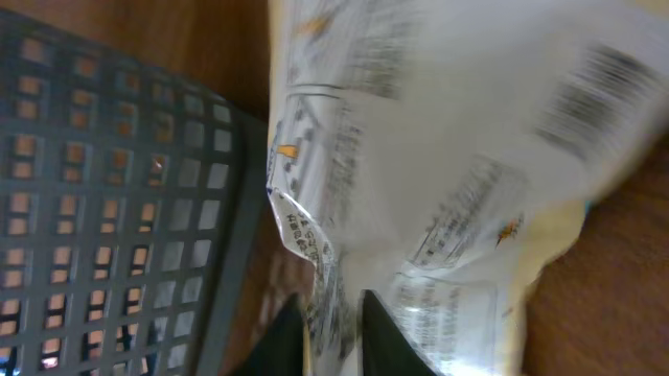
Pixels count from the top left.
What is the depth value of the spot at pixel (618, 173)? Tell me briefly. That's 11.0 centimetres.
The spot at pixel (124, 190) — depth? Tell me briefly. I'd say 23.1 centimetres.
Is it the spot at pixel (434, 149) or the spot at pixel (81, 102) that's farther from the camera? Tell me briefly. The spot at pixel (81, 102) is further.
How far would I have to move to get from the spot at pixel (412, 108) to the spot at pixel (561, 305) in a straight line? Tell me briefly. Best guess: 9.2 centimetres.
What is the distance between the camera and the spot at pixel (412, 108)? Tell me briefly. Maybe 13.2 centimetres.
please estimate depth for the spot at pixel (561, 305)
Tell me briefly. About 12.4 centimetres.
